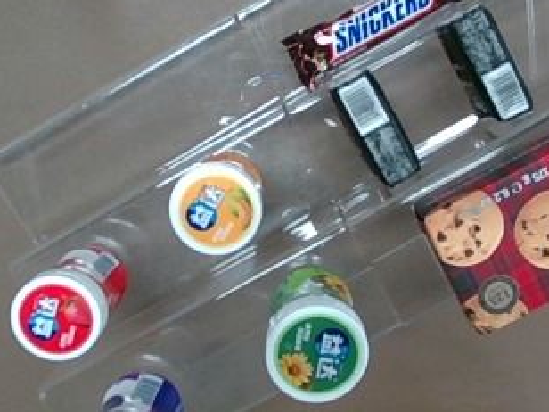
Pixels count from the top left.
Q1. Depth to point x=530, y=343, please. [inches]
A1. 23.3

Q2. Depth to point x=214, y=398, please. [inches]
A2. 20.1

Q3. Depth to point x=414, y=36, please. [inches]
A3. 18.8

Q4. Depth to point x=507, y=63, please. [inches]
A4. 16.7

